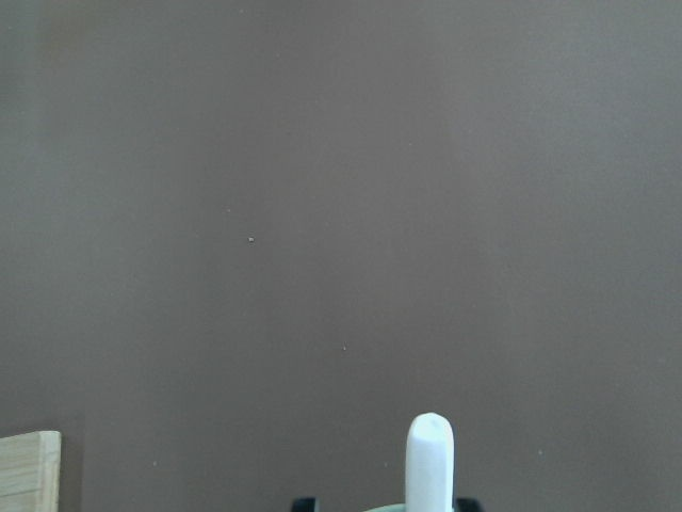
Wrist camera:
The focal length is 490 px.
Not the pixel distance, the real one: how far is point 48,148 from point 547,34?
0.384 m

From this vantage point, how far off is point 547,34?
0.299 m

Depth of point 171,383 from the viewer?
0.299 m

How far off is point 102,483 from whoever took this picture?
0.291 m

